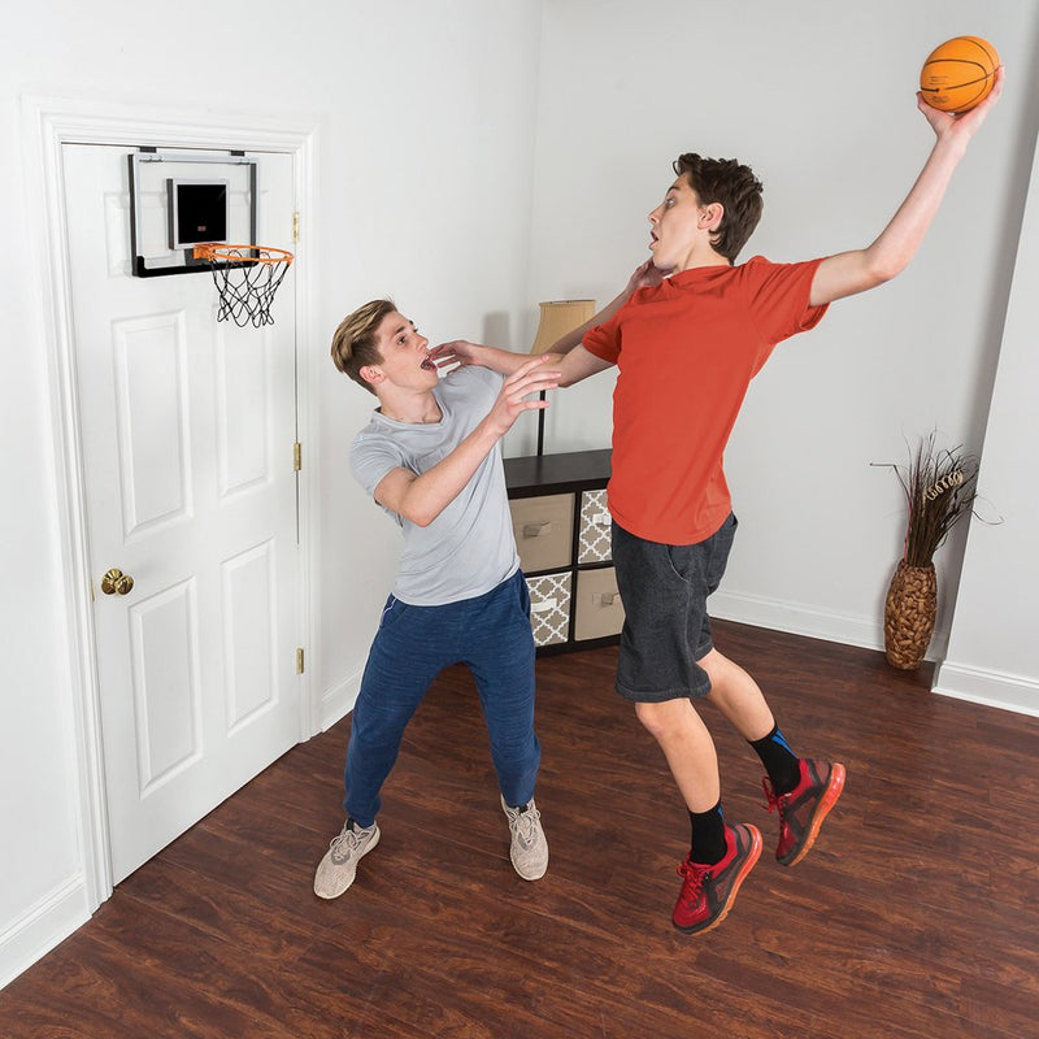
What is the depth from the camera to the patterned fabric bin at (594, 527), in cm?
446.1
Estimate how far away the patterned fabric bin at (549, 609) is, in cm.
447.7
